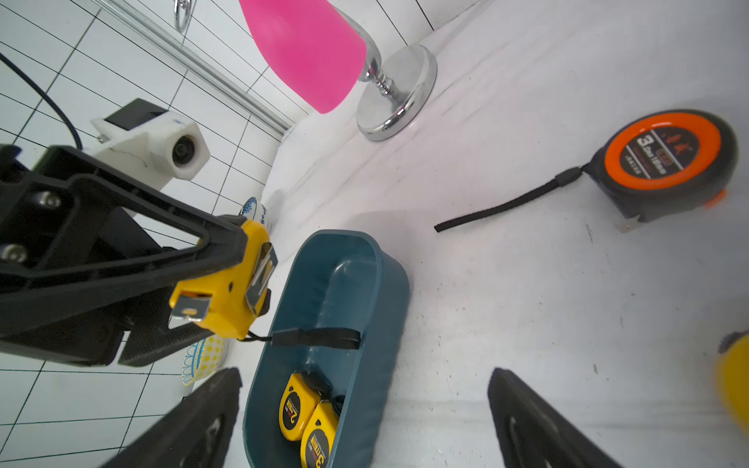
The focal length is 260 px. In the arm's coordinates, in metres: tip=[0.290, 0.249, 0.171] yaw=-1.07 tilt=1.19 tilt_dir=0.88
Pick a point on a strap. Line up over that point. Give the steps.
Strap: at (565, 178)
Going straight down, the gripper lands at: (511, 401)
Gap right in the picture ≈ 0.085 m
Gap up in the picture ≈ 0.141 m
Picture right, in the arm's axes = (cos(yaw), sin(yaw)) = (cos(-1.07), sin(-1.07)) = (0.480, -0.877)
Picture up, in the arm's axes = (-sin(yaw), cos(yaw)) = (0.877, 0.480)
Move = gap right × picture right + gap up × picture up = 0.085 × (0.480, -0.877) + 0.141 × (0.877, 0.480) = (0.164, -0.007) m
New position = tip + move = (0.290, 0.249) + (0.164, -0.007) = (0.454, 0.242) m
Length of the move = √(0.164² + (-0.007)²) = 0.164 m
Lined up already (within 0.02 m)? 0.164 ≥ 0.02, so no
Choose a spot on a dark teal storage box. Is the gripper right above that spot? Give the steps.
Dark teal storage box: at (347, 285)
Going straight down, the gripper lands at: (511, 401)
Gap right in the picture ≈ -0.171 m
Gap up in the picture ≈ 0.129 m
Picture right, in the arm's axes = (cos(yaw), sin(yaw)) = (cos(-1.07), sin(-1.07)) = (0.480, -0.877)
Picture up, in the arm's axes = (-sin(yaw), cos(yaw)) = (0.877, 0.480)
Move = gap right × picture right + gap up × picture up = -0.171 × (0.480, -0.877) + 0.129 × (0.877, 0.480) = (0.031, 0.212) m
New position = tip + move = (0.290, 0.249) + (0.031, 0.212) = (0.321, 0.461) m
Length of the move = √(0.031² + 0.212²) = 0.214 m
Lined up (within 0.02 m)? 0.214 ≥ 0.02, so no
